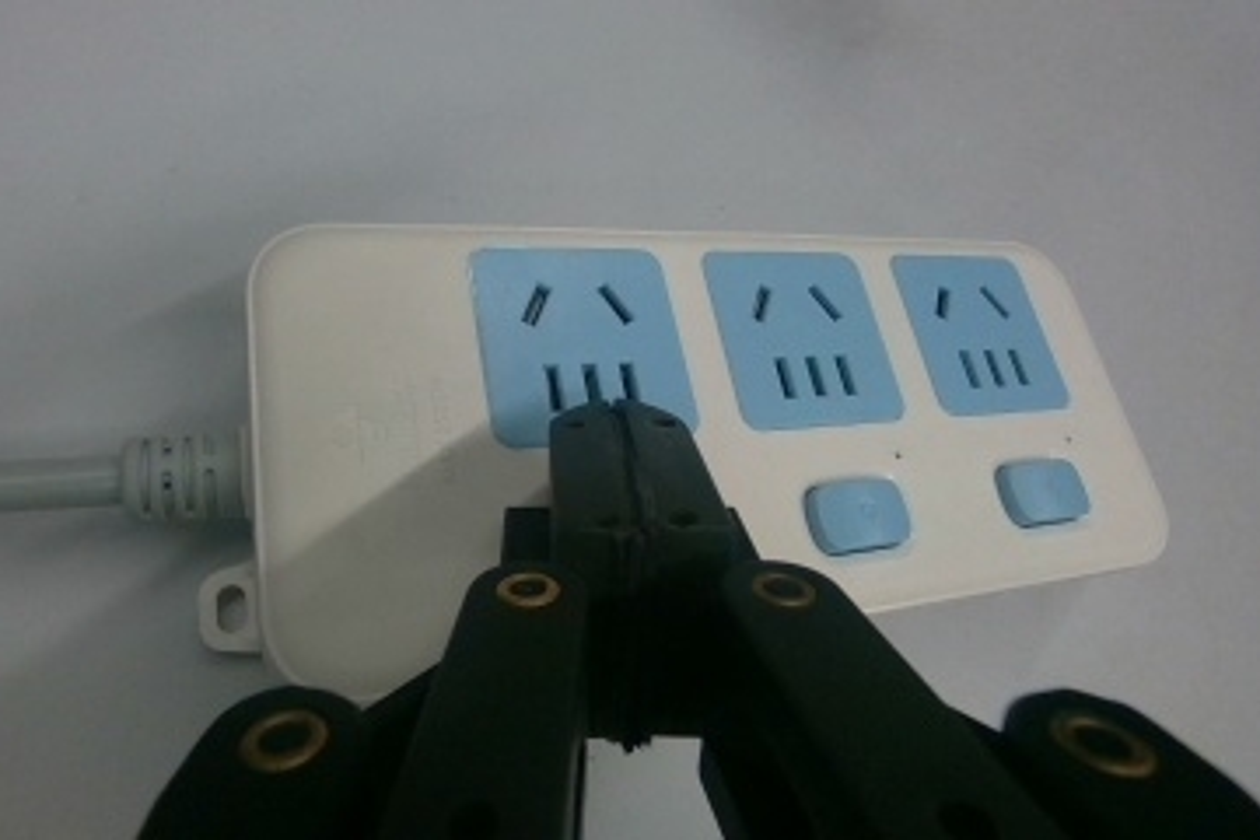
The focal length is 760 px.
1. Cropping away the upper part of the picture bit by bit, which of the blue button at (855, 505) or the power strip is the last to remain?
The blue button.
2. If a horizontal line sweeps up the photo from its bottom edge, which would it touch first, the power strip or the blue button at (855, 505)?
The blue button.
